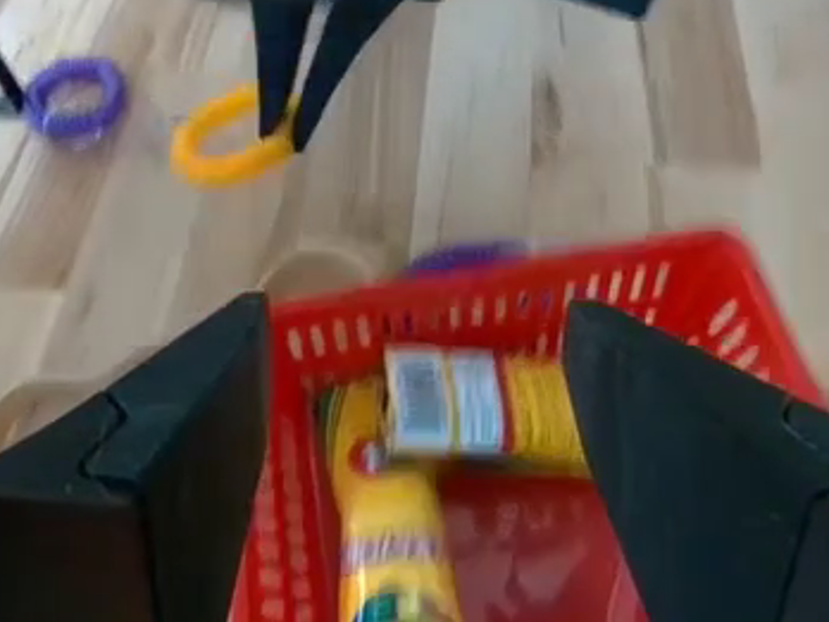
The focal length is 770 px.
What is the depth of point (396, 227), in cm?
29.9
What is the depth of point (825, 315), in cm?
26.0
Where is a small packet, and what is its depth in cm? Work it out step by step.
Pixel: (480, 406)
Opposite edges: (482, 458), (493, 351)
Span in pixels = sqrt((493 - 482)**2 + (458 - 351)**2) = 108 px
Physical span ~ 3.2 cm
Distance = focal length * physical span / span in pixels = 770 * 3.2 / 108 = 22.8 cm
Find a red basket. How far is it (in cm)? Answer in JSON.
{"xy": [527, 525], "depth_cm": 23.3}
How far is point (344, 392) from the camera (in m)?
0.24
